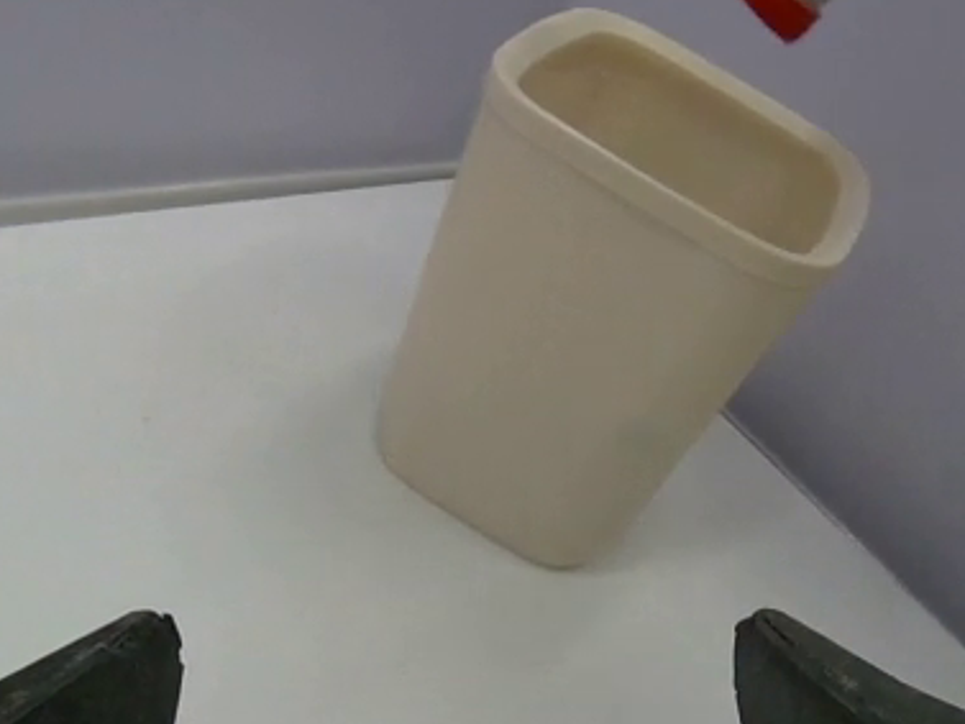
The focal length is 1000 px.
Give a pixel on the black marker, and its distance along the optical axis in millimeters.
Black marker not found
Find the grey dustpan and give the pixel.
Not in the image
